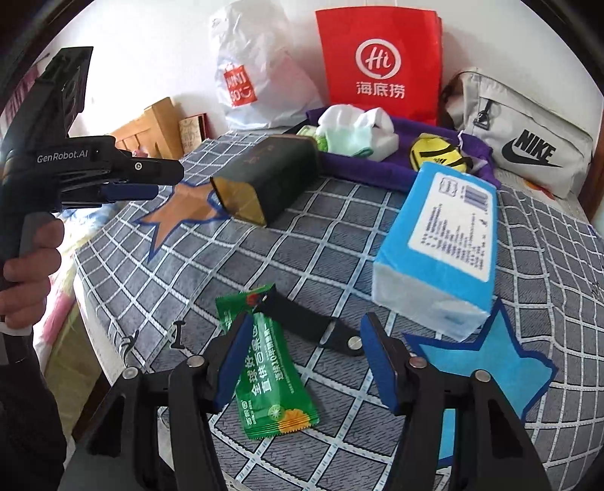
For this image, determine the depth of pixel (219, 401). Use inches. 2.4 in.
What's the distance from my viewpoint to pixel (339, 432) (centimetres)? 12.5 cm.
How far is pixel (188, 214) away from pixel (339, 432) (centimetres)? 31.9 cm.
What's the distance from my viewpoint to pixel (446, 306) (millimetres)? 131 mm.
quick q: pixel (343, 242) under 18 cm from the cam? No.
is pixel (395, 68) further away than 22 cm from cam Yes.
